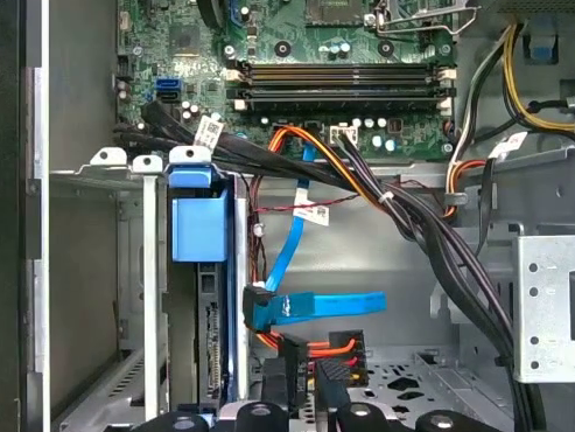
* **distance camera to the black connector seen at (343, 340):** 20.8 cm
* **greater camera distance (the point at (530, 399), the point at (25, 109)):** The point at (530, 399)
